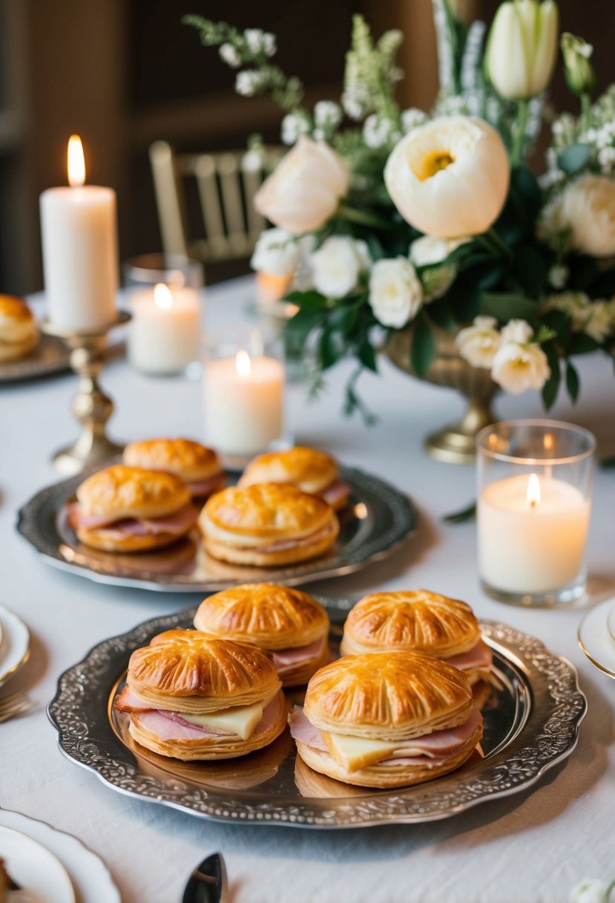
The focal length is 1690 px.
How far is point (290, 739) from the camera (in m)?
0.93
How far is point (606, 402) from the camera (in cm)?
157.6
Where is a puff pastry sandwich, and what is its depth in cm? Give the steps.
Position in the image: (387, 719)
Edges: (291, 724), (481, 715)
Apparent size = sqrt((481 - 291)**2 + (724 - 715)**2) = 190 px
True size ~ 9.9 cm
Distance = focal length * true size / apparent size = 1690 * 9.9 / 190 = 88.1 cm
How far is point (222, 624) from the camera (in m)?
0.97
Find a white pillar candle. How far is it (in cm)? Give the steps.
Position in the image: (79, 249)
Edges: (75, 136), (82, 329)
Apparent size = sqrt((82 - 75)**2 + (329 - 136)**2) = 193 px
True size ~ 15.7 cm
Distance = focal length * true size / apparent size = 1690 * 15.7 / 193 = 137.5 cm
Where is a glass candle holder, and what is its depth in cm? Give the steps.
Position in the image: (534, 510)
Edges: (532, 604), (535, 420)
Apparent size = sqrt((535 - 532)**2 + (604 - 420)**2) = 184 px
True size ~ 12.3 cm
Distance = focal length * true size / apparent size = 1690 * 12.3 / 184 = 113.0 cm
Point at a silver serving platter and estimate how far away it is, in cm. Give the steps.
Position in the image: (279, 770)
Edges: (62, 748), (574, 738)
Apparent size = sqrt((574 - 62)**2 + (748 - 738)**2) = 512 px
True size ~ 27.5 cm
Distance = focal length * true size / apparent size = 1690 * 27.5 / 512 = 90.8 cm
